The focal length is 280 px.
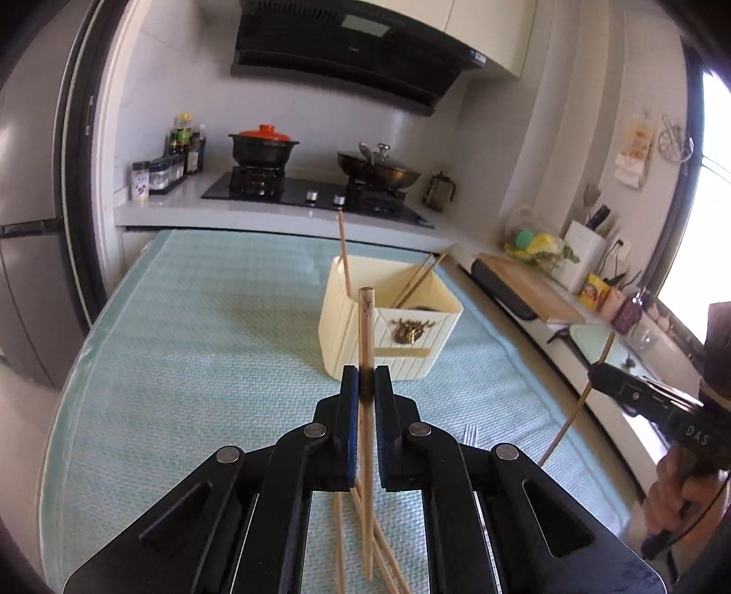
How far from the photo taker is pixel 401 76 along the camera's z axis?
2.838 feet

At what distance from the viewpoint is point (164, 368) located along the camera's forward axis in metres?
0.291

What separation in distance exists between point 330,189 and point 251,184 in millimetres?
325

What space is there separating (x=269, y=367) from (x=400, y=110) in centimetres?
125.2

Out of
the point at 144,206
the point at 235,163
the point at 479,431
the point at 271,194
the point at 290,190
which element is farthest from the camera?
the point at 235,163

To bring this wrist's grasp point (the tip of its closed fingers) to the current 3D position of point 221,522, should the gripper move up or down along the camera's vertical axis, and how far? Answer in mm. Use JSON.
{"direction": "down", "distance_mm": 19}

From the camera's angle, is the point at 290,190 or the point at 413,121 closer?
the point at 290,190

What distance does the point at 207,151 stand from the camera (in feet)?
3.101

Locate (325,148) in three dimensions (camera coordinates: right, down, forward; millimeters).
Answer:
(-169, -683, 1115)

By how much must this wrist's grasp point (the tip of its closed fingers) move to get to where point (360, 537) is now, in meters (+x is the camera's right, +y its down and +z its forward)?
(-0.003, 0.186, 0.068)

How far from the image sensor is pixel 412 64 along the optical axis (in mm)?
812

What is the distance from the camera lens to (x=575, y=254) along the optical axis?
0.816 meters

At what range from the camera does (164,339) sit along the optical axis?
12.93 inches

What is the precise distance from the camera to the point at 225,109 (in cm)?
86.8

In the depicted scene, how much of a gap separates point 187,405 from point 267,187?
2.491 feet

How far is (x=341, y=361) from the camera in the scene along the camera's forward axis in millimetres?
349

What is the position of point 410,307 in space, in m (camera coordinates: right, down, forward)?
(0.071, 0.007, 0.428)

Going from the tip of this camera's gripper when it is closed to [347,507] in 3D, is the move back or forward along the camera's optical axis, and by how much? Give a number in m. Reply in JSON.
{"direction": "forward", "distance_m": 0.095}

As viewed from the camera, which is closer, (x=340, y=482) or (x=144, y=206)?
(x=340, y=482)

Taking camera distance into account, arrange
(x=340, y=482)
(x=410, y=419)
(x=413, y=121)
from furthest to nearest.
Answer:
(x=413, y=121) > (x=410, y=419) > (x=340, y=482)

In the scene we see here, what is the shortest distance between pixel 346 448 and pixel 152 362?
347 millimetres

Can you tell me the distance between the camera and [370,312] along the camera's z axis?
0.479 feet

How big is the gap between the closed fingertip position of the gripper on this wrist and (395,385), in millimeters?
278

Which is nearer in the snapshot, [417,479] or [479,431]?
[417,479]

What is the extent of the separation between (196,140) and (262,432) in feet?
3.597

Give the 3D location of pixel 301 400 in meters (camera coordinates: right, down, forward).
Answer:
(-0.076, 0.120, 0.326)

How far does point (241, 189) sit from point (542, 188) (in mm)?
1137
